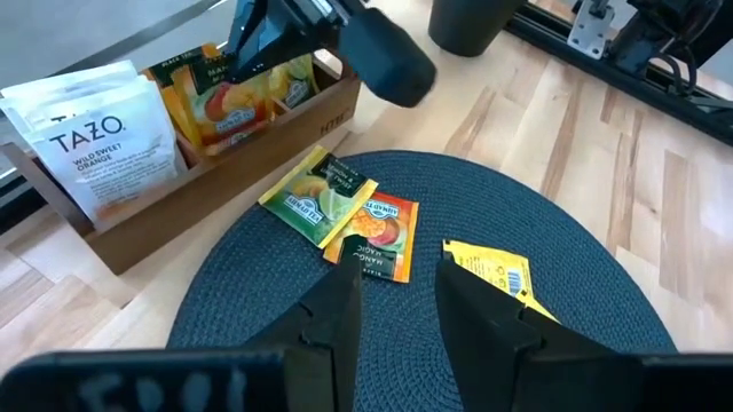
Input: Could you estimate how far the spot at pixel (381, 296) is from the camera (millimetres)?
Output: 271mm
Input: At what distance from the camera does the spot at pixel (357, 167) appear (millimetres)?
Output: 333mm
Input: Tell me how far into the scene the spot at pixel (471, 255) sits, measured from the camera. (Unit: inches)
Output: 12.0in
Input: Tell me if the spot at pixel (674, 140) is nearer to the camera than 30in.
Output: yes
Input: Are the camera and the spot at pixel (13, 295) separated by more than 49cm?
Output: no
